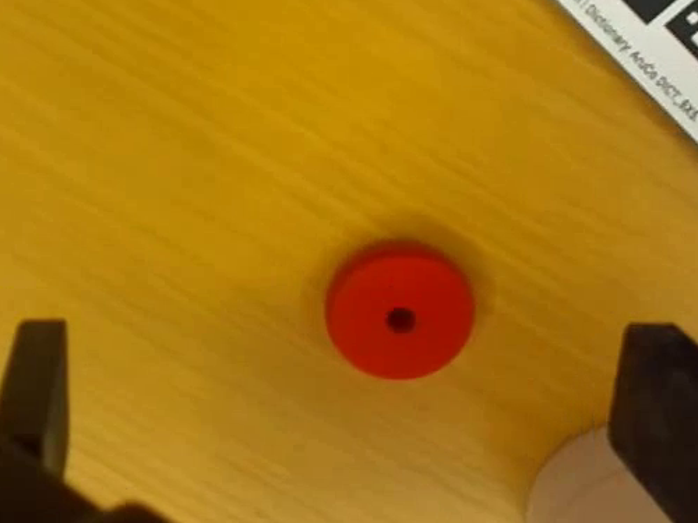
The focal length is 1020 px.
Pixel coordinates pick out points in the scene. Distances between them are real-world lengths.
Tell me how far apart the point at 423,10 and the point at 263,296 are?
8.3 centimetres

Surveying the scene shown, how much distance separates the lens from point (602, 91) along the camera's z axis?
10.10 inches

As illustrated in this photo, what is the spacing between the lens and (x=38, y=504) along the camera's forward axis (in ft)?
0.339

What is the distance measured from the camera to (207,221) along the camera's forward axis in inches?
10.37

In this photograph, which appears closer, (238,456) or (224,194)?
(224,194)

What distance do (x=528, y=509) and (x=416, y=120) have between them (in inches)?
4.50

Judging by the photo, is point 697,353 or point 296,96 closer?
point 697,353

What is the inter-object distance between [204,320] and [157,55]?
73 millimetres

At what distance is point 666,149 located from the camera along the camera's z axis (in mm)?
263

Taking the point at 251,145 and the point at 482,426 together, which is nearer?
the point at 251,145

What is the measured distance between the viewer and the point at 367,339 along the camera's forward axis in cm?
26.7

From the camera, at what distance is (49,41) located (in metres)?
0.243

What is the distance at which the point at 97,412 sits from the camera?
28.4 centimetres

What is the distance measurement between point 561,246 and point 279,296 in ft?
0.235

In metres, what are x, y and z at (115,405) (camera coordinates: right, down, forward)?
(-0.065, 0.041, 0.283)

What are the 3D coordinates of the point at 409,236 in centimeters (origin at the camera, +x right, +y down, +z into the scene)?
(1.5, -0.7, 26.8)

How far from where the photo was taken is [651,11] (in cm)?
24.3

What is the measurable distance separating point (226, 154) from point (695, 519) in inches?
5.71

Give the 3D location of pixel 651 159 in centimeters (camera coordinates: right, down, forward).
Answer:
(7.1, -2.5, 26.4)

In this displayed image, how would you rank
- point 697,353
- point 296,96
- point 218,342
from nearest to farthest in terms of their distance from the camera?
point 697,353
point 296,96
point 218,342

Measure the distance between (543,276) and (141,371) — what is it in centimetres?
10.8

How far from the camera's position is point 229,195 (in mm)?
261

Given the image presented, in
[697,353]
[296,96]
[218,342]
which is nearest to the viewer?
[697,353]
